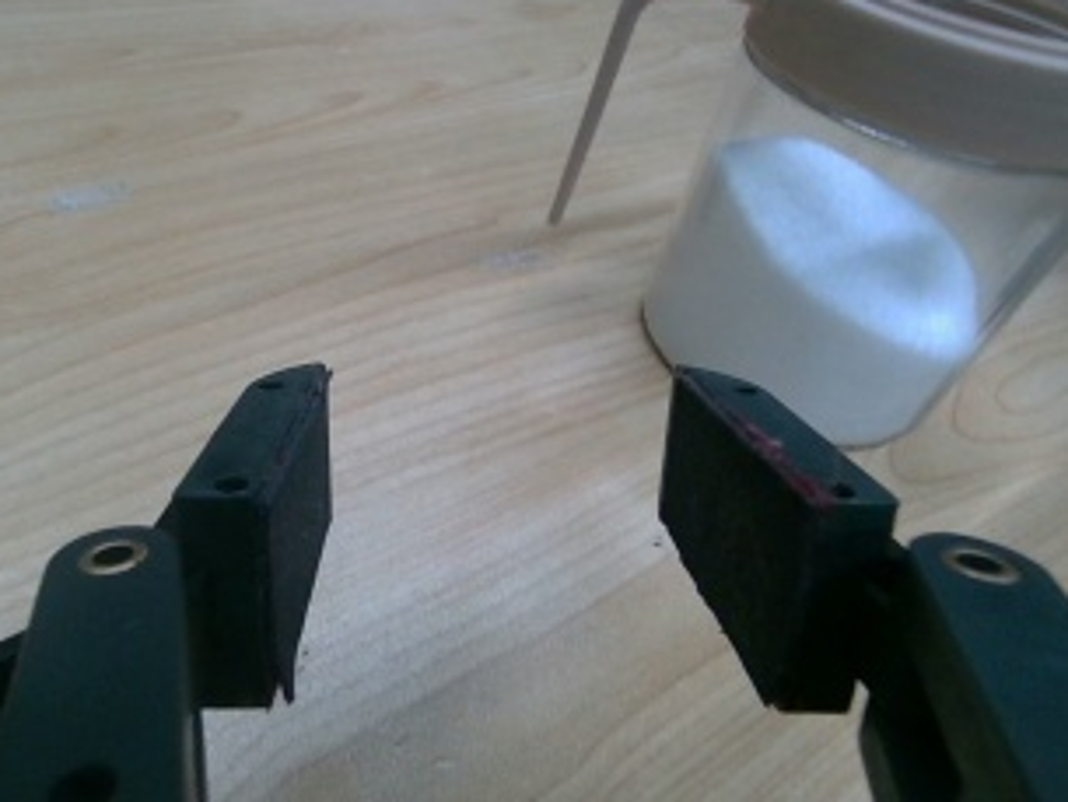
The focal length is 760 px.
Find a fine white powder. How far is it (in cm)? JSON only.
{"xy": [810, 295], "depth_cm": 16.3}
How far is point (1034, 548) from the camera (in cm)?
17.0
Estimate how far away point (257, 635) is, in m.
0.073
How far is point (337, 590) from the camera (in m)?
0.142
